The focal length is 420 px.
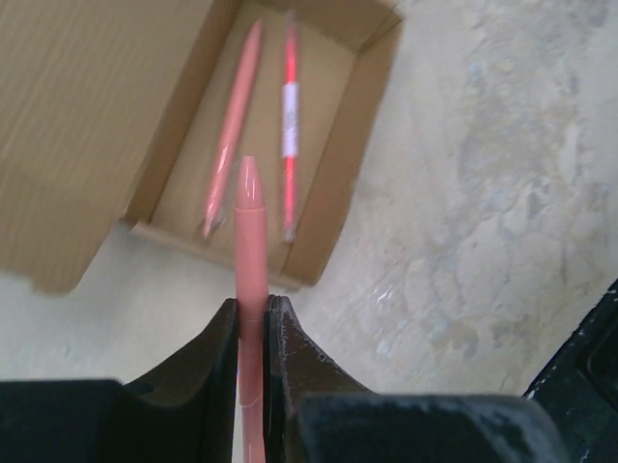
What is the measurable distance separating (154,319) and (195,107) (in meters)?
0.13

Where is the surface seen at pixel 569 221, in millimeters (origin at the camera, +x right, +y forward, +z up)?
(208, 346, 8)

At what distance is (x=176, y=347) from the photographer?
24.4 centimetres

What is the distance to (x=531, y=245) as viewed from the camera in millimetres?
332

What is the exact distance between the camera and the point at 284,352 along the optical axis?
9.8 cm

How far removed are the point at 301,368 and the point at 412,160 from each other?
244 mm

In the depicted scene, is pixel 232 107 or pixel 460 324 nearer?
pixel 232 107

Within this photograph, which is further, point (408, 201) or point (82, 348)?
point (408, 201)

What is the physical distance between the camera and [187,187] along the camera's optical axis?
25.4cm

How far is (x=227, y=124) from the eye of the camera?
0.26m

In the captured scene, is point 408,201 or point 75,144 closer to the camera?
point 75,144

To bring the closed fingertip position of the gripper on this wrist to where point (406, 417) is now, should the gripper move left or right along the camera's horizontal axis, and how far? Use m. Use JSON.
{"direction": "right", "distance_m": 0.025}

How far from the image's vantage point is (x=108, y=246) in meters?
0.24

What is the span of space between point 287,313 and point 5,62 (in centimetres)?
14.3

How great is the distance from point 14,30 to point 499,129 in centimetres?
31.7

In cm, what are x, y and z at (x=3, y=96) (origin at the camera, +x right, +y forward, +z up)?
(-11.8, 15.1, 5.2)

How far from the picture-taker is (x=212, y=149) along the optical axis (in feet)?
0.86

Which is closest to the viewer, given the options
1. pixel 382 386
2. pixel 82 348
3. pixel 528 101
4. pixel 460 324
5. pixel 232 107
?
pixel 82 348

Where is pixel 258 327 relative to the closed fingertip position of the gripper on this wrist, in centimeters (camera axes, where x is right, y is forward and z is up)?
(0.1, -1.0, -0.7)

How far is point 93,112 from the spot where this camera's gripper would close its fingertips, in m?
0.11

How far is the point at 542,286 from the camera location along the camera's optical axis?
332mm

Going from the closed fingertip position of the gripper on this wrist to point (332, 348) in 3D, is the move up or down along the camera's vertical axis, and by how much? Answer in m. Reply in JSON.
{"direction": "down", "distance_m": 0.052}

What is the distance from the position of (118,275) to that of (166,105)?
0.10m

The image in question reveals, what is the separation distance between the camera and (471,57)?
0.33 meters

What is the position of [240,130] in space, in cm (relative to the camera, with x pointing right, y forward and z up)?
(-4.4, 26.7, 6.5)

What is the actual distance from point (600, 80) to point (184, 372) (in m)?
0.43

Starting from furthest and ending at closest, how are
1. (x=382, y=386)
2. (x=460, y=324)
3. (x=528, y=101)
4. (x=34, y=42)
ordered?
(x=528, y=101)
(x=460, y=324)
(x=382, y=386)
(x=34, y=42)
